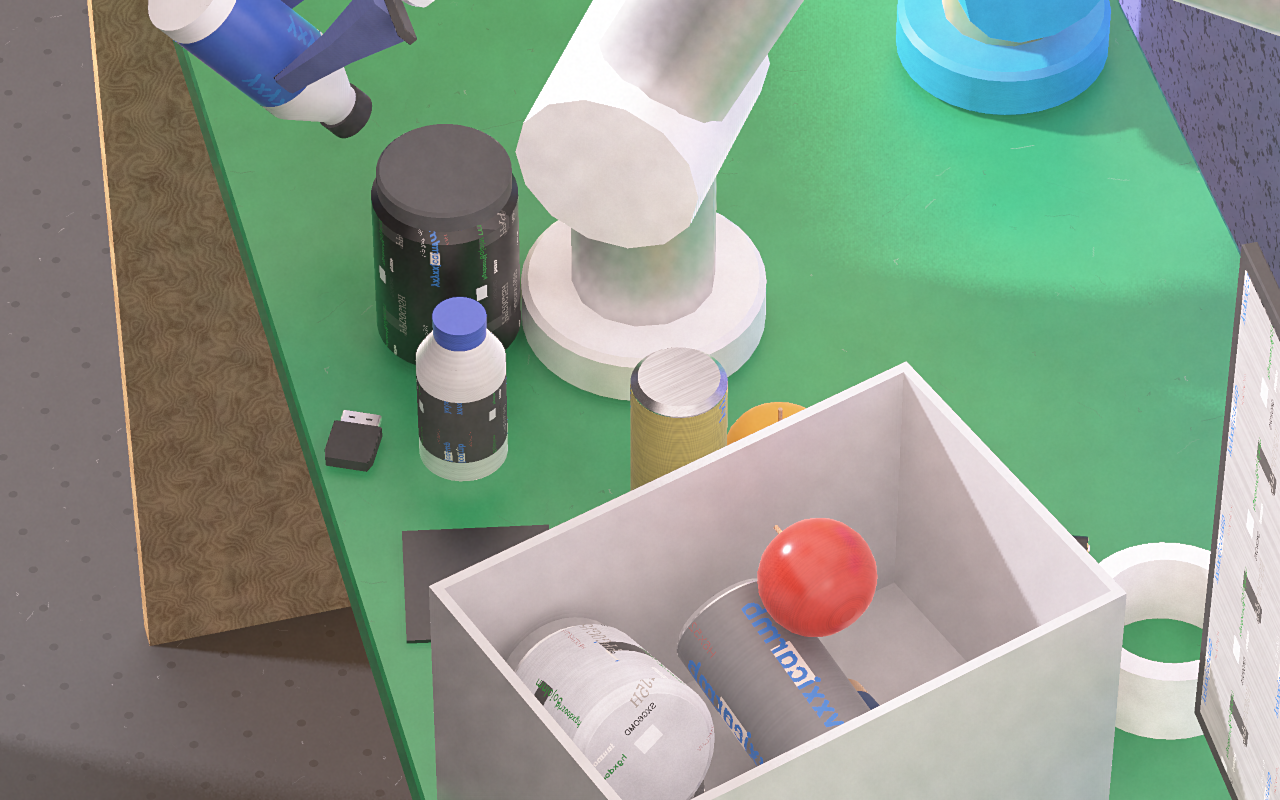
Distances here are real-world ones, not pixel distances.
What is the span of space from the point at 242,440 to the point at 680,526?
3.966 feet

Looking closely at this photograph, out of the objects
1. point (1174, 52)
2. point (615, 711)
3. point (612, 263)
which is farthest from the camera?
point (1174, 52)

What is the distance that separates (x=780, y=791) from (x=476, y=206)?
1.570ft

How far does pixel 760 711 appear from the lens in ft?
10.12

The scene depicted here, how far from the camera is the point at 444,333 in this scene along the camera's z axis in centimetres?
326.7

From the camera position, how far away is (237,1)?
10.931 feet

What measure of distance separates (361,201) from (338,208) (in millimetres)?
15

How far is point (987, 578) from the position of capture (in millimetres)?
3169

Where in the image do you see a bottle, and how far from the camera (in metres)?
[461, 394], 3.284 metres

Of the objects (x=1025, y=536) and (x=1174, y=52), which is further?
(x=1174, y=52)

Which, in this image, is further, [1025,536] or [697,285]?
[697,285]

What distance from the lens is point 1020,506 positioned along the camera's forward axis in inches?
122.00

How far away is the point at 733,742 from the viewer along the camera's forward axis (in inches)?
125.77

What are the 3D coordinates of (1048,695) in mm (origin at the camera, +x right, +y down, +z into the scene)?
(212, 154, 3064)

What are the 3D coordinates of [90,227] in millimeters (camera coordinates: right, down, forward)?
(-442, -139, 4741)

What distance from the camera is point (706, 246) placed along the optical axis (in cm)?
335.6

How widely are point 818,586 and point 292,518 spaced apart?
1.36m

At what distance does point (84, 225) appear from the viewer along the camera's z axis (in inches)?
186.73
